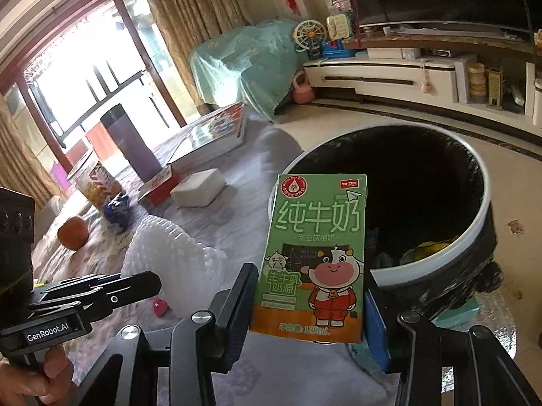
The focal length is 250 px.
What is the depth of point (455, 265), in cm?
13.5
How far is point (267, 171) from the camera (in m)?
0.320
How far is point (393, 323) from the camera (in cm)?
7.5
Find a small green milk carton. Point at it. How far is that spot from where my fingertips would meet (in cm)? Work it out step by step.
Where the fingertips would meet: at (304, 274), depth ≈ 12.9 cm
Small green milk carton: at (316, 251), depth ≈ 10.9 cm
Forward = object depth − fingertip depth = 10.9 − 12.9 = -2.0 cm
Right of the fingertips ≈ 0.5 cm
Down from the fingertips ≈ -1.6 cm
Distance = √(forward² + right² + down²) = √((-2.0)² + 0.5² + (-1.6)²) = 2.6 cm
